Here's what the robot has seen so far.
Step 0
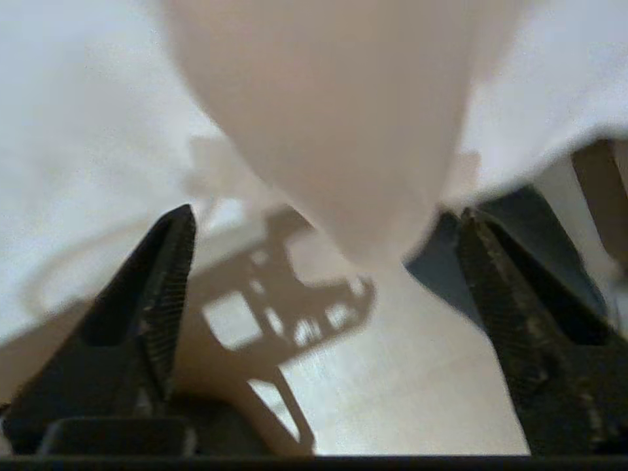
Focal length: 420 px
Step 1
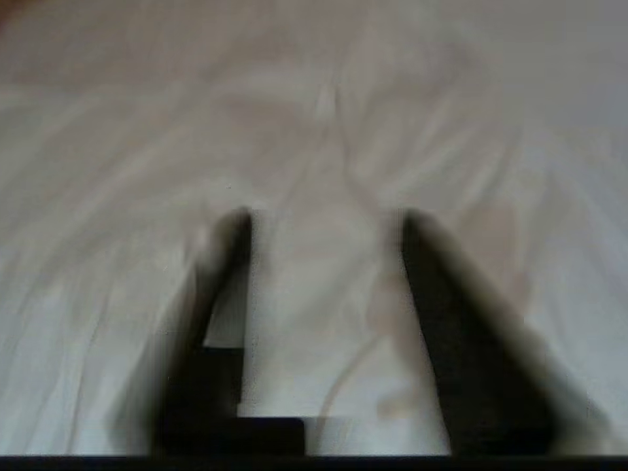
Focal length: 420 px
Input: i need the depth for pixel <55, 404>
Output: 35.8 centimetres.
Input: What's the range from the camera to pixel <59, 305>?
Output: 40.7 centimetres.
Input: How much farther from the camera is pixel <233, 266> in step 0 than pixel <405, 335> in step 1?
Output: 31.5 centimetres.
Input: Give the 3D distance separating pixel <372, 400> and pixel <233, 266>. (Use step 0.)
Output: 34.5 centimetres.
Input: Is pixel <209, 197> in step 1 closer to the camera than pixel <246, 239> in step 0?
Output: Yes.
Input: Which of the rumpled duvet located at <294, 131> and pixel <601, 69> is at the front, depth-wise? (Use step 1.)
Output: Pixel <601, 69>.
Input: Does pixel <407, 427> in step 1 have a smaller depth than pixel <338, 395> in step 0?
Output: Yes.
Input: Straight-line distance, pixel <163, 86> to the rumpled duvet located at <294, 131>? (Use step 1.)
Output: 28.0 centimetres.
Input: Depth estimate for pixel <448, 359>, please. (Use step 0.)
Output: 73.9 centimetres.
